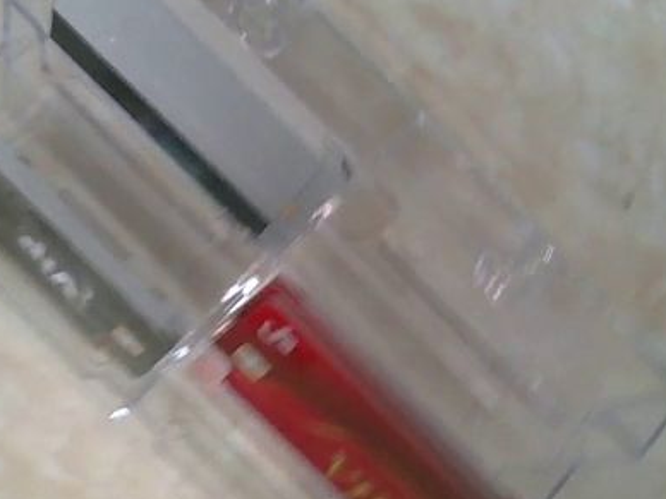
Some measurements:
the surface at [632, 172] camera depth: 33 cm
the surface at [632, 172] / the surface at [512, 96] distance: 7 cm
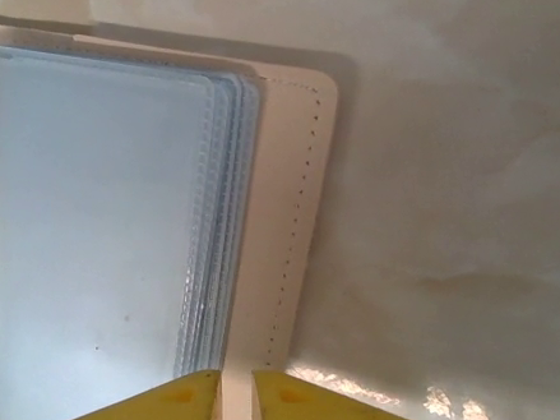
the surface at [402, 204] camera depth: 10 cm
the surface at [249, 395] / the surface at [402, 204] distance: 5 cm
